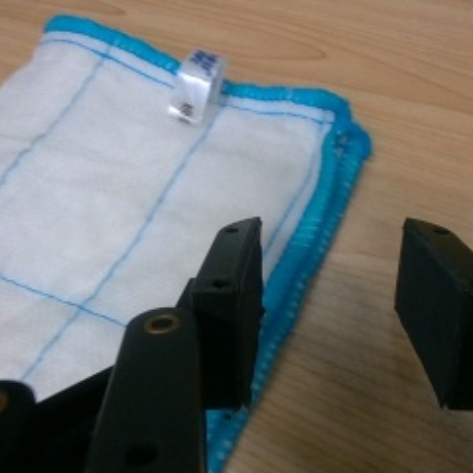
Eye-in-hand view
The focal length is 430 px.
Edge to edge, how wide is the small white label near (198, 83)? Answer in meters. Roughly 0.015 m
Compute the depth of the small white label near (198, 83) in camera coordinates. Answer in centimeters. Roughly 14.2 cm
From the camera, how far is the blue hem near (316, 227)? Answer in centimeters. Roughly 12.9 cm
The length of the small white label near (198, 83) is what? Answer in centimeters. Roughly 2.5 cm
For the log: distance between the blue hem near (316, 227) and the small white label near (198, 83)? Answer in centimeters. Roughly 6.3 cm
